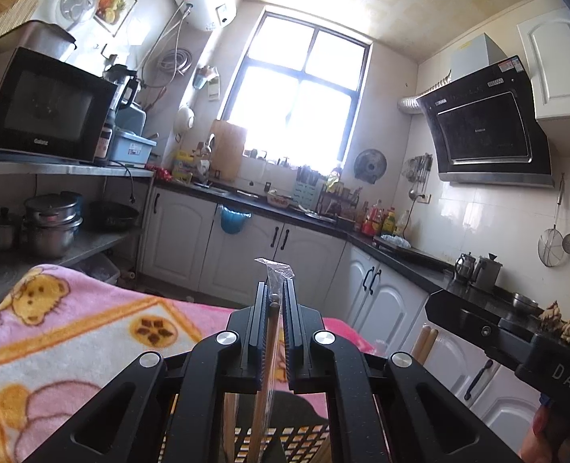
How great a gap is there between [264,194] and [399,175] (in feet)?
4.007

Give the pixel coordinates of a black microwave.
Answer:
[46, 107]

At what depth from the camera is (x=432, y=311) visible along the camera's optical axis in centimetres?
11.1

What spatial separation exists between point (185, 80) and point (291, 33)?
126.2 centimetres

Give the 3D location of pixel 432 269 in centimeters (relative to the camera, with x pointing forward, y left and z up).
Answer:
(103.2, -70.9, -18.1)

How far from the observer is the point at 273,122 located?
199.9cm

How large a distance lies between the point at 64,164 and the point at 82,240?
44.5 centimetres

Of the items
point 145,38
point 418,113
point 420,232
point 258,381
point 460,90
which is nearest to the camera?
point 258,381

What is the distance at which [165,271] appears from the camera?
4.781 feet

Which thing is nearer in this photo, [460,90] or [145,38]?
[460,90]

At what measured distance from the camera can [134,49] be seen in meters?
1.006

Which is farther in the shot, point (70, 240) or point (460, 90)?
point (460, 90)

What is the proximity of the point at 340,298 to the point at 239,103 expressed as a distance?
5.794 ft

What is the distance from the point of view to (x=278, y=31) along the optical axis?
1882 millimetres

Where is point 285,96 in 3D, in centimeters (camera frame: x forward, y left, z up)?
(198.2, -1.6, 120.8)

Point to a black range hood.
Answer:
(490, 125)

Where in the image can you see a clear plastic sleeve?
(278, 269)

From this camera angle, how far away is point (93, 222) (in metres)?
1.015

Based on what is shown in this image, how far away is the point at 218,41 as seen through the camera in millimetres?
1635

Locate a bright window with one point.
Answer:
[297, 89]

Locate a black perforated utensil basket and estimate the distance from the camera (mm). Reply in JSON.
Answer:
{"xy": [305, 443], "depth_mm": 168}

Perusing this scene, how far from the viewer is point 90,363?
0.230 m
